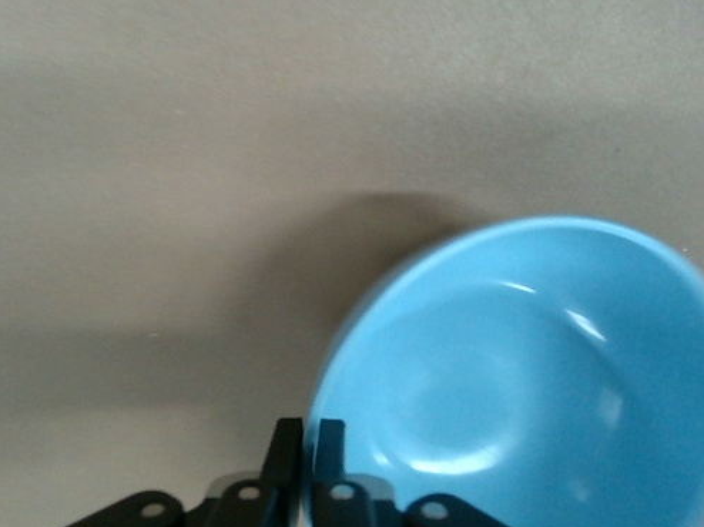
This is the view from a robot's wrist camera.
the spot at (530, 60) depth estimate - 0.178m
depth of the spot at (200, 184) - 0.174m
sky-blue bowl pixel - (539, 403)
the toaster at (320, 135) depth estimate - can't see any toaster
